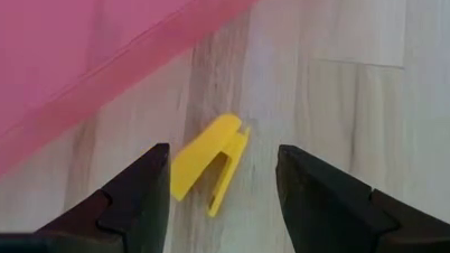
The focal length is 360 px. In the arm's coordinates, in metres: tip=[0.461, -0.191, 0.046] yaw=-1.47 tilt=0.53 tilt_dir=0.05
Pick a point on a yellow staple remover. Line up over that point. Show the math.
Yellow staple remover: pixel (208, 159)
Going straight down, the gripper lands at: (211, 156)
Error right in the image ~ -0.001 m
Error up in the image ~ -0.002 m
Image right, in the arm's axes = (cos(yaw), sin(yaw)) = (cos(-1.47), sin(-1.47)) = (0.101, -0.995)
Image up, in the arm's axes = (-sin(yaw), cos(yaw)) = (0.995, 0.101)
Move = error right * image right + error up * image up = -0.001 * (0.101, -0.995) + (-0.002) * (0.995, 0.101) = (-0.002, 0.001) m
Goal = tip + move = (0.461, -0.191) + (-0.002, 0.001) = (0.459, -0.190) m
Distance to move = sqrt((-0.002)**2 + 0.001**2) = 0.002 m
Already lined up (within 0.02 m)? 0.002 < 0.02, so yes
